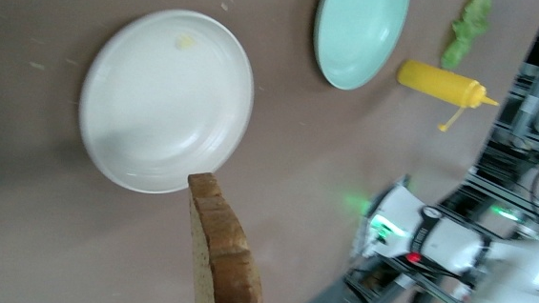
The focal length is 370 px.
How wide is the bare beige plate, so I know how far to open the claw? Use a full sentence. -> The breadth of the bare beige plate is about 20.5 cm.
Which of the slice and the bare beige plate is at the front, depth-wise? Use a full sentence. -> The nearer to the camera, of the slice and the bare beige plate, is the slice.
